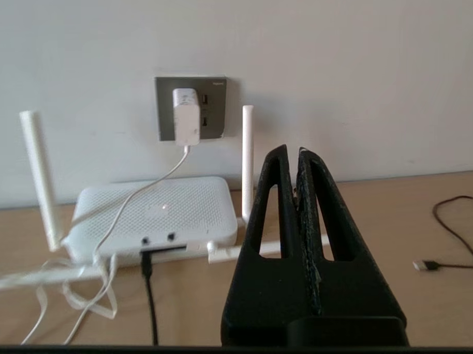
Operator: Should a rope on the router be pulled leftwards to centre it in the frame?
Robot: no
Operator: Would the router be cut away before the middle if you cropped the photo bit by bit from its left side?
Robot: yes
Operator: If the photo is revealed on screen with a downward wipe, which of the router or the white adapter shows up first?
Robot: the white adapter
